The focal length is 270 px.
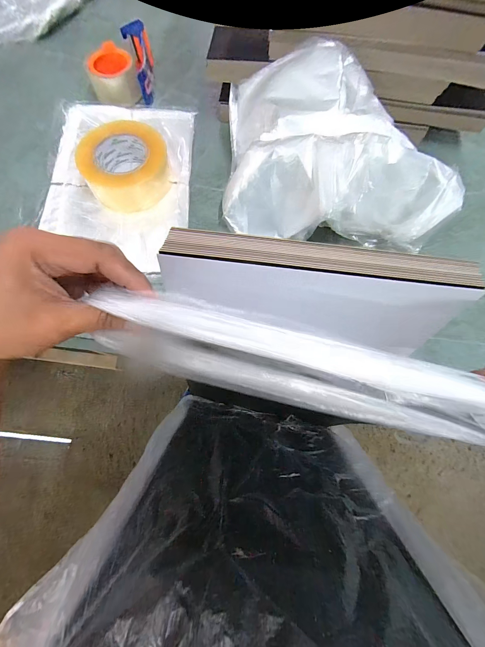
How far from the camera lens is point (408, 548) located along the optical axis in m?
0.239

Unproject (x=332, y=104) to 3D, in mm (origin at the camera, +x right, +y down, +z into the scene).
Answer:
(119, -291, 359)

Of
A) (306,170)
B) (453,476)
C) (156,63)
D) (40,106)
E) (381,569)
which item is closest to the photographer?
(381,569)

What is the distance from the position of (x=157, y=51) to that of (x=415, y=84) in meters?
0.527

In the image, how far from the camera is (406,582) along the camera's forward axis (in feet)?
0.690

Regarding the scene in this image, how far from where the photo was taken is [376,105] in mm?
371

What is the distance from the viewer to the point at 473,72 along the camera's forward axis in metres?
0.410

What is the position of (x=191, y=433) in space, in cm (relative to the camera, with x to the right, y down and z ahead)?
(-7.4, 15.9, 39.2)

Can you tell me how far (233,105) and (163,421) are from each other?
0.520 metres

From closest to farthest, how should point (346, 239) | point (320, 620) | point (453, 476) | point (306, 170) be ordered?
point (320, 620) → point (306, 170) → point (346, 239) → point (453, 476)

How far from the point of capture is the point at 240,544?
0.224m

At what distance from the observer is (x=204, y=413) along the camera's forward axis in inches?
17.87

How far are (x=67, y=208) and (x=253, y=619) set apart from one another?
53.3 cm

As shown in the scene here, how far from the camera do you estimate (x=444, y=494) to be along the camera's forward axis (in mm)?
1113

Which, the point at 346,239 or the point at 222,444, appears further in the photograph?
the point at 346,239

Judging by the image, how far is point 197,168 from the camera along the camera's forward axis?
47.8 cm

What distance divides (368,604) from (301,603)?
4.8 centimetres

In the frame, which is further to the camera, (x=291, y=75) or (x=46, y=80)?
(x=46, y=80)

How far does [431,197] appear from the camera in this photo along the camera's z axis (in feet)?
1.171

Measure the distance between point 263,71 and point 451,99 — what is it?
31.2 centimetres

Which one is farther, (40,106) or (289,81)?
(40,106)

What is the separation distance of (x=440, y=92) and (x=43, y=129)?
0.695 meters

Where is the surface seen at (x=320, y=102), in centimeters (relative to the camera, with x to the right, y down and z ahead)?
(10.3, -29.5, 36.0)
